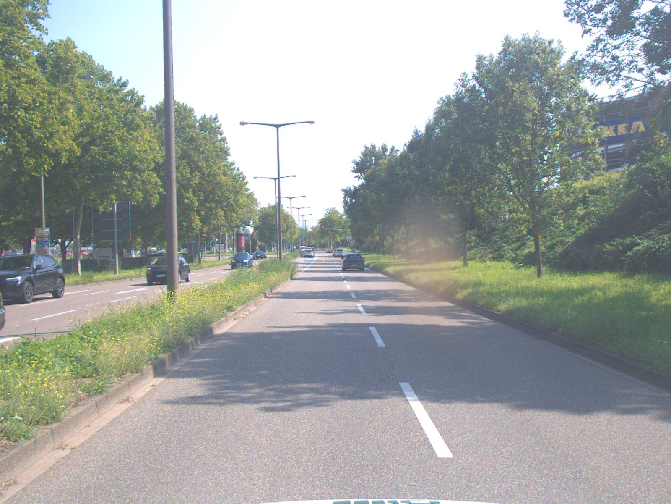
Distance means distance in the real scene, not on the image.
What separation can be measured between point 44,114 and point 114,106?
43.9 feet

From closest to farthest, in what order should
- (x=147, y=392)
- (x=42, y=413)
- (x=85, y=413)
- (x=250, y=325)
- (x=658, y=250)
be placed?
(x=42, y=413) < (x=85, y=413) < (x=147, y=392) < (x=250, y=325) < (x=658, y=250)

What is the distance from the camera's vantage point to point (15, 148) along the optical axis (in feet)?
95.4

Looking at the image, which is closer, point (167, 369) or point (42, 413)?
point (42, 413)

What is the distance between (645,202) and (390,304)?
14.3m

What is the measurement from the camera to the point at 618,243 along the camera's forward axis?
25.6 meters

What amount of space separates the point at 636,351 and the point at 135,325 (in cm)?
753

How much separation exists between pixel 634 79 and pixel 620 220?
16159mm

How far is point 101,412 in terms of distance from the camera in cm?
630

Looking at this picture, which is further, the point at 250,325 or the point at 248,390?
the point at 250,325

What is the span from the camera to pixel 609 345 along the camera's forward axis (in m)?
9.87

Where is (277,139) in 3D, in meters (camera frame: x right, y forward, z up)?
(-4.13, 48.09, 7.59)

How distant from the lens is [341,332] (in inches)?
514

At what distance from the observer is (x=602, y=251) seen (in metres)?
26.5

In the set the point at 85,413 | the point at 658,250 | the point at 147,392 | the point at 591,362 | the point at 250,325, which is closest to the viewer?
the point at 85,413

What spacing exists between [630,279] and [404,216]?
108ft

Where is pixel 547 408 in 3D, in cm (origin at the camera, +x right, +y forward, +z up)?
(210, 667, -148)

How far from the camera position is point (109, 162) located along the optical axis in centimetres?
3973

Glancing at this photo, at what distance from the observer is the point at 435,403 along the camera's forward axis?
6.83 metres

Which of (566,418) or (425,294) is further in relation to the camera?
(425,294)

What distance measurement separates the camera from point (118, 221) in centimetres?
4843

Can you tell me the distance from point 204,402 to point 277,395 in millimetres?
806

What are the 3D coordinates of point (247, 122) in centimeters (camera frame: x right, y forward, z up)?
(-624, 4789, 866)
